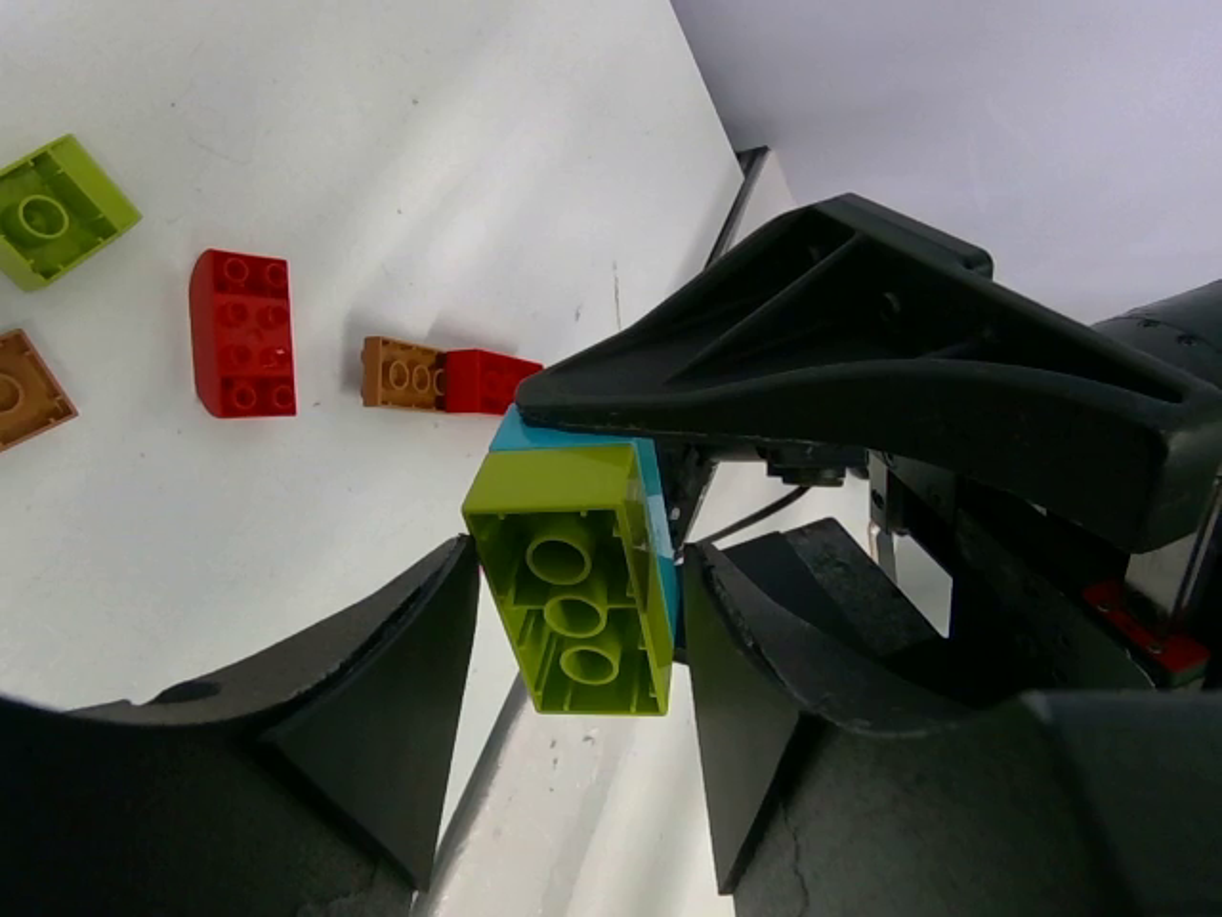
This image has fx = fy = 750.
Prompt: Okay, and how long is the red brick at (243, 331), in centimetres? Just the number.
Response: 6.2

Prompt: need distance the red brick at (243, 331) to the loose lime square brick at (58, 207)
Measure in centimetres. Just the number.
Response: 6.9

